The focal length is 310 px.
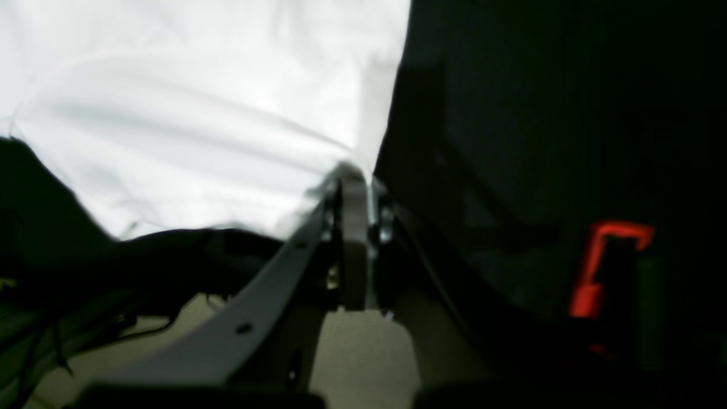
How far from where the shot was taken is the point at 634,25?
0.158m

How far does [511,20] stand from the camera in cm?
15.3

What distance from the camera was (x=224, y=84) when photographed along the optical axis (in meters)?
0.131

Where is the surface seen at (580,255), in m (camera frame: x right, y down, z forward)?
(0.127, 0.030, 0.182)

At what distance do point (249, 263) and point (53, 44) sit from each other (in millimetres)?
123

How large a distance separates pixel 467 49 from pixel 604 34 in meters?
0.072

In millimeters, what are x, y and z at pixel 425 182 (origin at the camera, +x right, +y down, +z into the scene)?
(32, -12, 165)

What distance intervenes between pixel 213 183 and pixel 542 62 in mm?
170

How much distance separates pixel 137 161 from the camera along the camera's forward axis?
0.434 feet

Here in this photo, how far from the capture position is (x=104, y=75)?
4.97 inches

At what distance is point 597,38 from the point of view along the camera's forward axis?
0.516 feet

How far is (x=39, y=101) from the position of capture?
0.410 ft

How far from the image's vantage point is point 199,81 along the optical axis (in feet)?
0.428

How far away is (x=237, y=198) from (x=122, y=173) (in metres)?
0.049

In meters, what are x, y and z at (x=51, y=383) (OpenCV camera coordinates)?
(-0.172, 0.098, 0.167)

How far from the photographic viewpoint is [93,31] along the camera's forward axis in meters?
0.125

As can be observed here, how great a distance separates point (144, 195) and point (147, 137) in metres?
0.025

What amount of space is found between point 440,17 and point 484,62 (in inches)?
1.22
